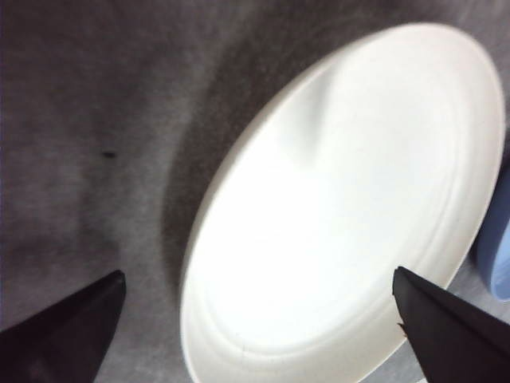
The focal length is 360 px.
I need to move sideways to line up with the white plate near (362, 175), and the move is 2.0 inches to the right.
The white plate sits 7.5 inches from the camera.
